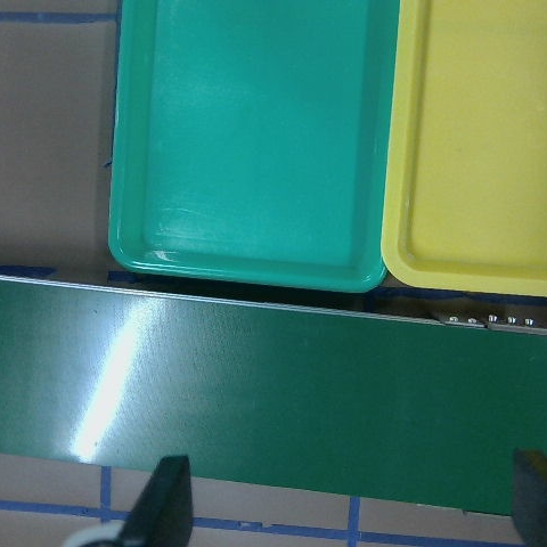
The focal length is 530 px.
- claw alignment to the green tray at x=252, y=130: 65 millimetres left, 152 millimetres up.
- the green tray at x=252, y=130 forward separation from the gripper tips along the approach axis: 343 millimetres.
